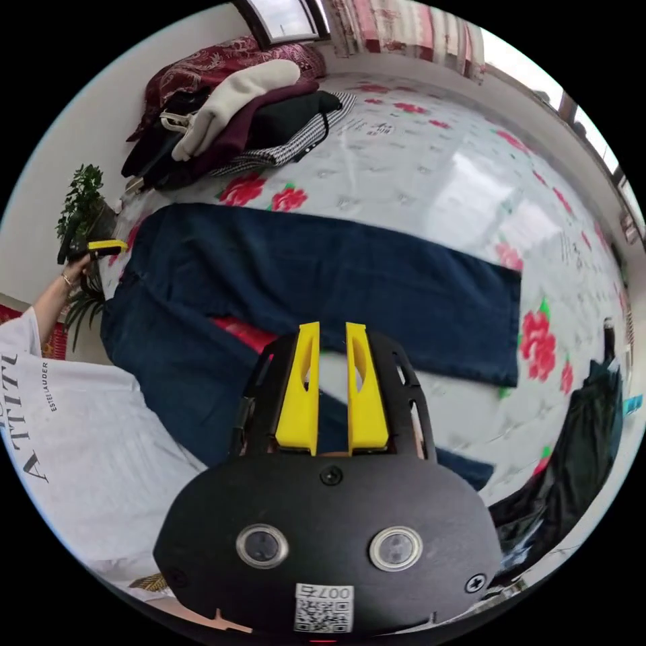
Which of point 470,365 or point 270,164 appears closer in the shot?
point 470,365

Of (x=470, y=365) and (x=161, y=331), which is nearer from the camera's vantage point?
(x=470, y=365)

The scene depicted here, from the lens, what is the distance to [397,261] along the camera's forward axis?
27.7cm

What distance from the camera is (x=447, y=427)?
229 mm

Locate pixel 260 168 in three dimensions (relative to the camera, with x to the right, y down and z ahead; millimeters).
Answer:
(-172, -428, 375)

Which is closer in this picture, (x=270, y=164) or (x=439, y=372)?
(x=439, y=372)

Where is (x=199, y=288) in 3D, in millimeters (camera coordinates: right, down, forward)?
(-254, -84, 326)

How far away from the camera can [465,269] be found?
0.842ft

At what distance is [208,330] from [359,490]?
333 millimetres

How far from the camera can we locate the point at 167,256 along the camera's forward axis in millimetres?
359

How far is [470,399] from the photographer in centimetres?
23.0

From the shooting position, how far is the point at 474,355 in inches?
9.30

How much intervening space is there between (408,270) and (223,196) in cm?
48.5

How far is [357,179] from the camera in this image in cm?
32.2

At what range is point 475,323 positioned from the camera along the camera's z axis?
0.243m

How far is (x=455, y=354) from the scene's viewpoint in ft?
0.792

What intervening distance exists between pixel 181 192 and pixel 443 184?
31.01 inches

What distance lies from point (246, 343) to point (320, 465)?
28.1 centimetres

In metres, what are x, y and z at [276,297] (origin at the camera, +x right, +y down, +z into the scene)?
(-0.079, -0.053, 0.294)

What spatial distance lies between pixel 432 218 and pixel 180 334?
533 mm

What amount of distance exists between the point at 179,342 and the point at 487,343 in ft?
1.815
